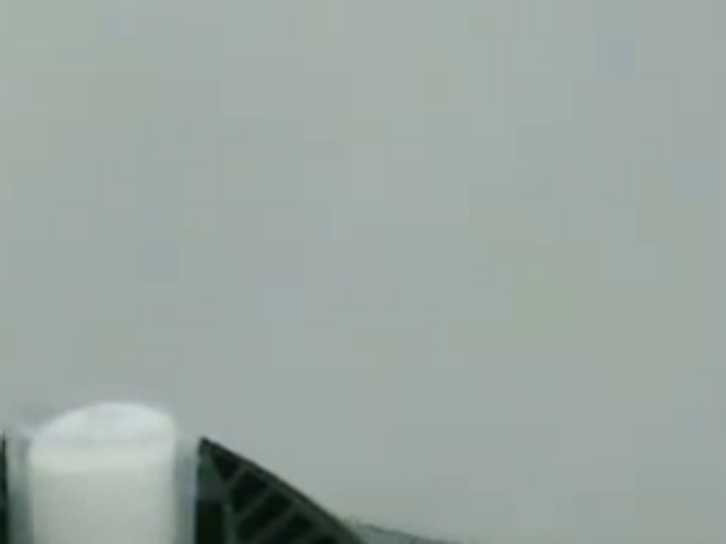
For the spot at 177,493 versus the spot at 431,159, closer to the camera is the spot at 177,493.
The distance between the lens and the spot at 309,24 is 61 cm.
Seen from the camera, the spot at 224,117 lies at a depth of 62 cm.
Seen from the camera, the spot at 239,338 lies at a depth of 70 cm.
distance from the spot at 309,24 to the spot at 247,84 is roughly 4 cm
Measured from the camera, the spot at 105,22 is 56 cm away.
